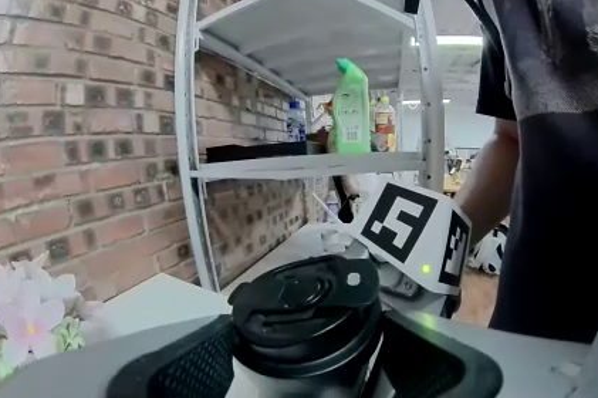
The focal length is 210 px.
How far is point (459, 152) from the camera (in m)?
4.25
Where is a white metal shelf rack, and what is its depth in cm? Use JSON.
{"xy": [308, 17], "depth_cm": 47.6}
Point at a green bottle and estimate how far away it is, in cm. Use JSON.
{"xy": [350, 101], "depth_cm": 45.3}
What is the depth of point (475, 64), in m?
2.95
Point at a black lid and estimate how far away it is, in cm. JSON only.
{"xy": [306, 310], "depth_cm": 9.7}
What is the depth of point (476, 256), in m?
1.70
